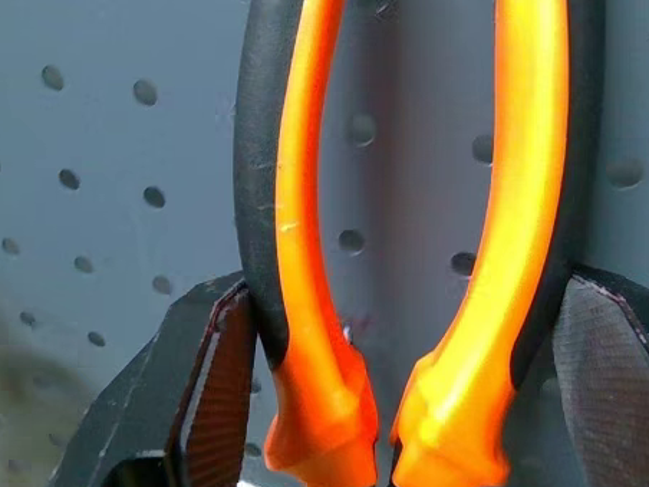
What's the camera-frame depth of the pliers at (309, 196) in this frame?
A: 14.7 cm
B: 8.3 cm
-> B
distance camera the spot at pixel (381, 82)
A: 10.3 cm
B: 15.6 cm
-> A
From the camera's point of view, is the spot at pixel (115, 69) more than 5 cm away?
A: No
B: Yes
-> B
